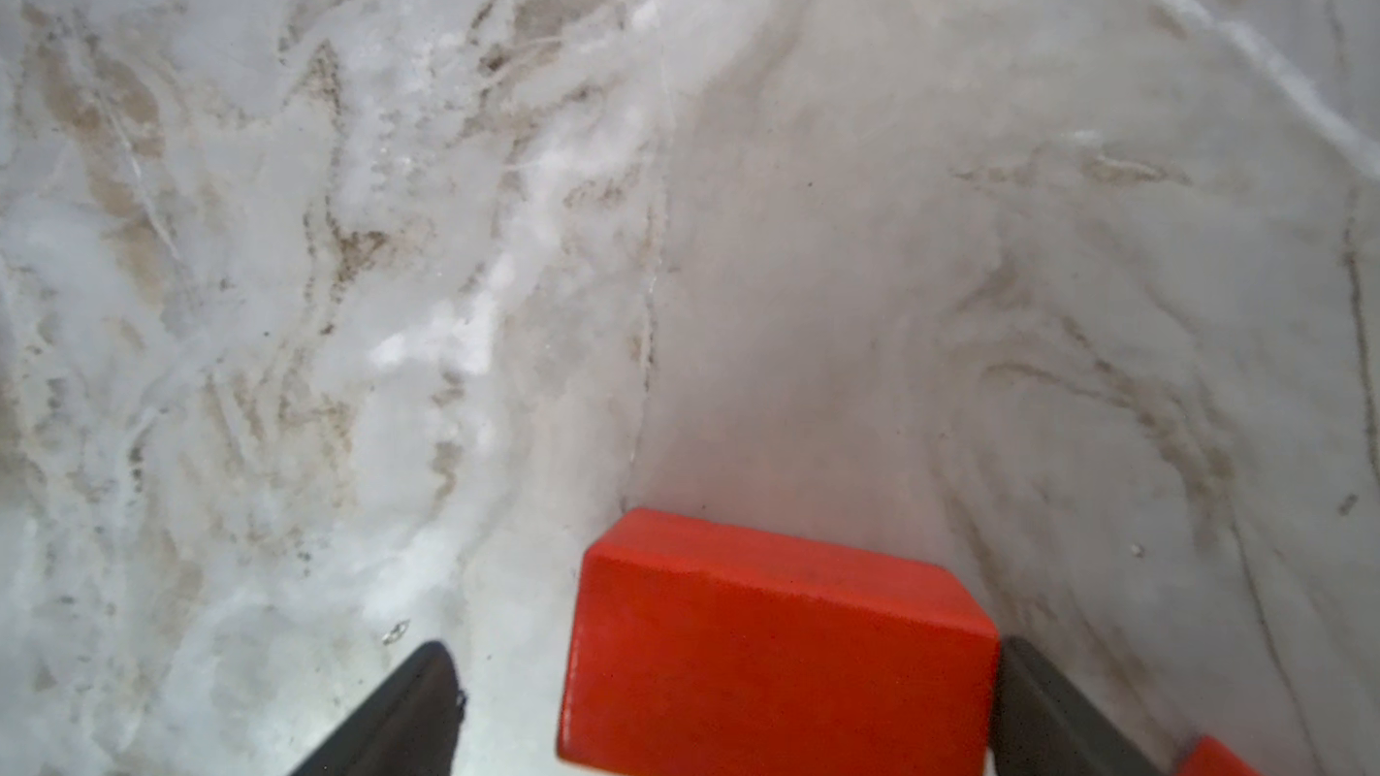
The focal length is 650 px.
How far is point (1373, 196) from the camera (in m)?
0.116
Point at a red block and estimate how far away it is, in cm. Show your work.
Position in the image: (780, 668)
Edge pixels: (573, 634), (988, 718)
Size in pixels = sqrt((988 - 573)^2 + (718 - 634)^2) = 423 px
True size ≈ 5.9 cm
Depth = focal length * true size / size in pixels = 650 * 5.9 / 423 = 9.1 cm
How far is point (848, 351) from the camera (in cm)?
12.3
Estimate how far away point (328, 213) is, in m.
0.136
